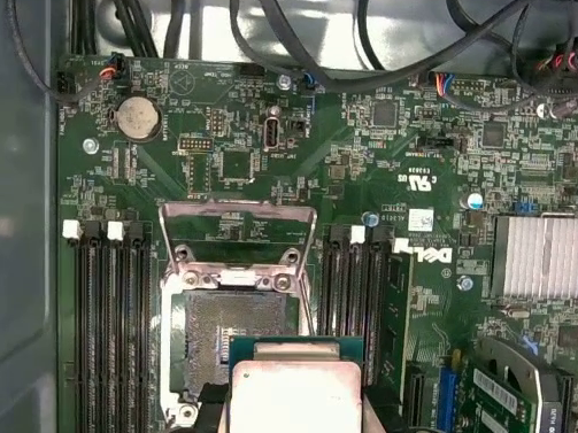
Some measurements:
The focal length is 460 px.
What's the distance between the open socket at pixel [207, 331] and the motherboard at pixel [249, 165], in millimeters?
About 88 millimeters, straight-line.
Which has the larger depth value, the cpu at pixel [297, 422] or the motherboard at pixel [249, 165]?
That's the motherboard.
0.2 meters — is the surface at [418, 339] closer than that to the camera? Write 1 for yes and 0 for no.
0
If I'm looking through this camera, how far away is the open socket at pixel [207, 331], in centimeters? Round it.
Estimated at 23 centimeters.
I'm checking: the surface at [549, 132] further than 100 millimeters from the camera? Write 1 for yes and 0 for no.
1
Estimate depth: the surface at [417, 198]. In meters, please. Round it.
Roughly 0.24 meters.
